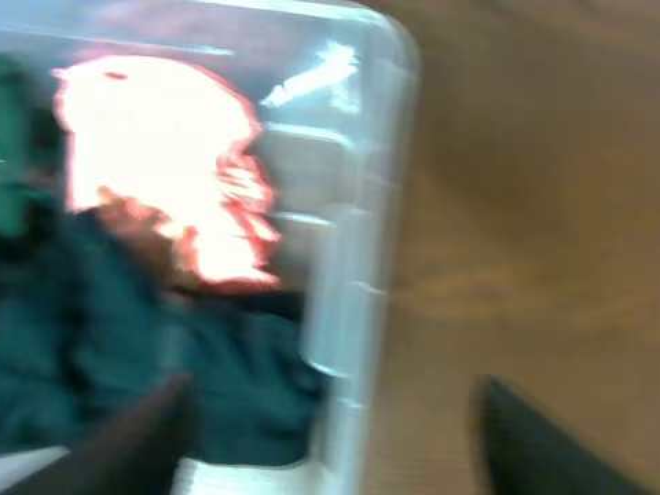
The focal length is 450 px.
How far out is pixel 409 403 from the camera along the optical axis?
0.323 meters

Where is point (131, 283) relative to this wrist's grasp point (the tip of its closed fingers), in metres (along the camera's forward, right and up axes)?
(0.158, -0.113, 0.014)

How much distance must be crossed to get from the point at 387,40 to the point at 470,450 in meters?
0.324

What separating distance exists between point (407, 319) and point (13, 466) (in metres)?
0.301

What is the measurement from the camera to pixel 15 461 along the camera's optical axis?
12.45 inches

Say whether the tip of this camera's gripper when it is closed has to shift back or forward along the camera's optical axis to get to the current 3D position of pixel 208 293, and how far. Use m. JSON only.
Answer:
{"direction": "forward", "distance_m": 0.182}

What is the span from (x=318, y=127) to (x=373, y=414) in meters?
0.222

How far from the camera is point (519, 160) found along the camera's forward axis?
0.350 meters

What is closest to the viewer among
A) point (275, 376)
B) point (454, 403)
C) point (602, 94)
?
point (275, 376)

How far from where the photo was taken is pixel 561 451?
0.063 meters

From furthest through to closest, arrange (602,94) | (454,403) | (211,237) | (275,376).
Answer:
(602,94)
(454,403)
(211,237)
(275,376)

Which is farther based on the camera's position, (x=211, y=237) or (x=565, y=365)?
(x=565, y=365)

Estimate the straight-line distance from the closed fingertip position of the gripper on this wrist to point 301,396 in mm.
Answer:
163

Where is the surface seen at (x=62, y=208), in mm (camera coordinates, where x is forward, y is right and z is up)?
(295, -177, 26)

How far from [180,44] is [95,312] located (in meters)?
0.233

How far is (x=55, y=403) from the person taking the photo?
245 mm

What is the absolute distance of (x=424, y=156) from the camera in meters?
0.351

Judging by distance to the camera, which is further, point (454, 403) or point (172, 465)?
point (454, 403)

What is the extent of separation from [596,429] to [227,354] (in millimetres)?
269

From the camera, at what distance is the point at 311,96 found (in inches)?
14.07

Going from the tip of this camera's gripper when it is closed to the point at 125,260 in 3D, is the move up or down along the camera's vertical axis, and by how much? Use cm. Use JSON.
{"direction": "up", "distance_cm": 2.7}

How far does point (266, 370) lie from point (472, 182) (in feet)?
0.701

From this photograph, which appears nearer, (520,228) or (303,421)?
(303,421)

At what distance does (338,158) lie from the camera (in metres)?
0.349

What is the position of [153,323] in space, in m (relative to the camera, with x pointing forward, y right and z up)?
(0.250, -0.099, -0.043)

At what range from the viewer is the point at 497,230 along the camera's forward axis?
1.121 ft

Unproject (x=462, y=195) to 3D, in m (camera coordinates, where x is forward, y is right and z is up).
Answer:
(0.346, 0.103, 0.040)
